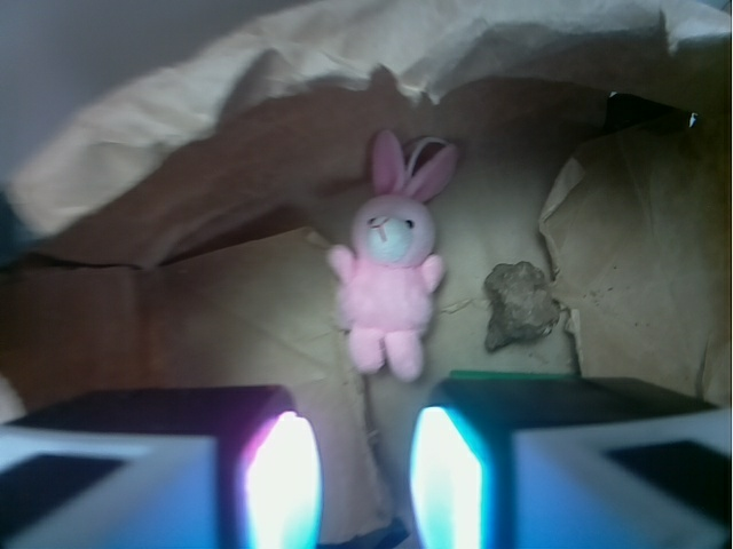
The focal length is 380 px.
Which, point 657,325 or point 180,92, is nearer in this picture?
point 180,92

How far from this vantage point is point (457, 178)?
7.31 inches

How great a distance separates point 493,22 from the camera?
0.262 ft

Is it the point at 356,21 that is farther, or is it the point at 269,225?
the point at 269,225

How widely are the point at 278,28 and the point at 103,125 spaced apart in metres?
0.04

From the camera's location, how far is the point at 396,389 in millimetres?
180

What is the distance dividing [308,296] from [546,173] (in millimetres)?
131

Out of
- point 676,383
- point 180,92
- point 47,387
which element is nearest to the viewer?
point 180,92

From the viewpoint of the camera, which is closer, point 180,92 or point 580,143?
point 180,92

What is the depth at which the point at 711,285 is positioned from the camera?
0.521 ft

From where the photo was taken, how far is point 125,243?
146 mm

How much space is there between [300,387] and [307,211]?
0.09 metres

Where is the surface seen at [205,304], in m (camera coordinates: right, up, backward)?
(-0.070, -0.012, -0.184)

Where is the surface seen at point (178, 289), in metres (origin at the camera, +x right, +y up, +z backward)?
(-0.084, -0.005, -0.184)

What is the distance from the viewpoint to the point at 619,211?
17.3 centimetres

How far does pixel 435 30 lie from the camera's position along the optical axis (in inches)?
3.19

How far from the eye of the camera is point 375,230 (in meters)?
0.16

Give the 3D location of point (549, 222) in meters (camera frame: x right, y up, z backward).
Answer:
(0.091, 0.026, -0.169)

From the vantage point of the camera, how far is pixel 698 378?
0.535 ft

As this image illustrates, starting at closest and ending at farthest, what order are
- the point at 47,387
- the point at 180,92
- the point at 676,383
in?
the point at 180,92 → the point at 47,387 → the point at 676,383

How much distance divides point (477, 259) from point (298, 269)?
8.7 cm

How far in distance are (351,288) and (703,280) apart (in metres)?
0.17

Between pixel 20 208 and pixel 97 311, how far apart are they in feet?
0.25
